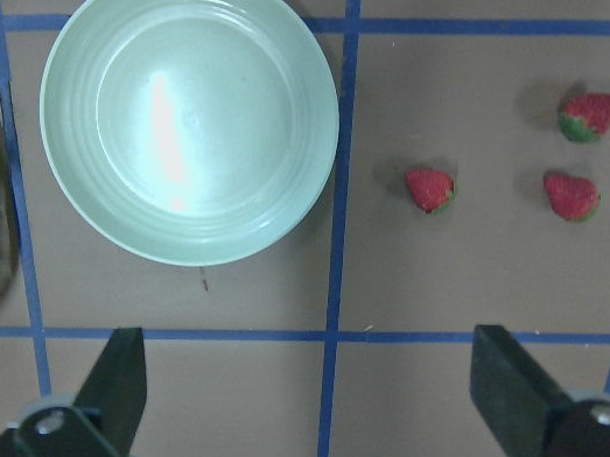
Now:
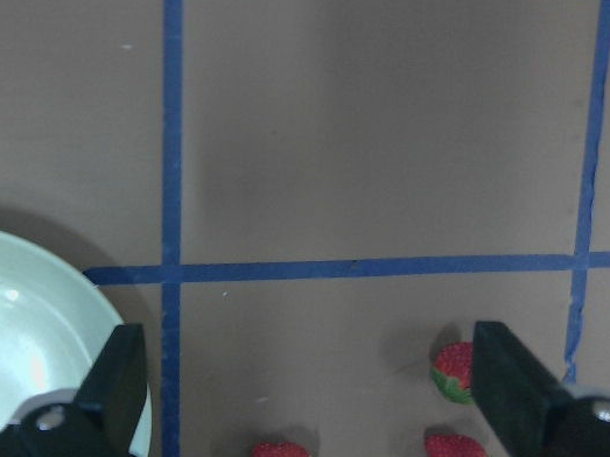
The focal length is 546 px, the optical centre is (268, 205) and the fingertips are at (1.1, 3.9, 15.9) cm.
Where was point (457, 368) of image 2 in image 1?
[584, 110]
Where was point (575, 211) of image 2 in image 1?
out of view
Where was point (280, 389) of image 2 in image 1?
[431, 129]
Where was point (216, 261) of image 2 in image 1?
[388, 16]
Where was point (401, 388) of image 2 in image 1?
[530, 134]
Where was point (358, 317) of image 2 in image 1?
[501, 71]
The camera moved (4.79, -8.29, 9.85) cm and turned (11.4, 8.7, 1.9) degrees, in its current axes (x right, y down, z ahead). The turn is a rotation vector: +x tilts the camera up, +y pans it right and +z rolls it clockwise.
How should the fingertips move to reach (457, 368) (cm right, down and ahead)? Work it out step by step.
Match in image 1: (584, 110)
Lens distortion: small
Corrected for the turn = (584, 110) rotated by (-11.4, -8.7, -1.9) degrees = (476, 214)
Shift in y = 214 − 368 = -154 px
Pixels from centre = 214 − 205 = 9 px
Depth = (focal length × move down − pixels from centre × move ahead) ÷ shift = (546 × (-8.29) − 9 × 9.85) ÷ (-154) = (-4526.34 − 88.65) ÷ (-154) = -4614.99 ÷ (-154) = 30.0 cm
Right of the camera = (x − centre x) × depth ÷ focal length = (457 − 268) × 30.0 ÷ 546 = 10.4 cm
Down from the camera = (y − centre y) × depth ÷ focal length = (368 − 205) × 30.0 ÷ 546 = 9.0 cm
From the fingertips = (right, down, depth) − fingertips = (10.4, 9.0, 30.0) − (1.1, 3.9, 15.9) = (9.3, 5.1, 14.1) cm
Between the fingers? no
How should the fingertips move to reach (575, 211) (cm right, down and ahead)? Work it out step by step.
Match in image 1: out of view, so can't triangulate
Depth by eye ≈ 31.8 cm
Right of the camera = (x − centre x) × depth ÷ focal length = (575 − 268) × 31.8 ÷ 546 = 17.9 cm
Down from the camera = (y − centre y) × depth ÷ focal length = (211 − 205) × 31.8 ÷ 546 = 0.3 cm
From the fingertips = (right, down, depth) − fingertips = (17.9, 0.3, 31.8) − (1.1, 3.9, 15.9) = (16.8, -3.6, 15.9) cm
Between the fingers? no
